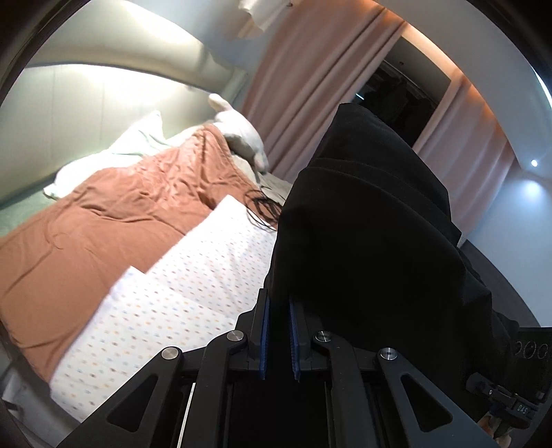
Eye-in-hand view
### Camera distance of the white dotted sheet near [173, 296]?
44.5 cm.

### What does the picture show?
A fisheye view of a bedroom, with a bed, a rumpled brown cover, a white plush toy and curtains, partly blocked by a black-draped gripper.

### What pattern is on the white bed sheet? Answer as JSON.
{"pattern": "small scattered spots"}

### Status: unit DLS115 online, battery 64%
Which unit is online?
DLS115

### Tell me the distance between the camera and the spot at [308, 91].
128.8 cm.

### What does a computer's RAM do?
Holds data in active use

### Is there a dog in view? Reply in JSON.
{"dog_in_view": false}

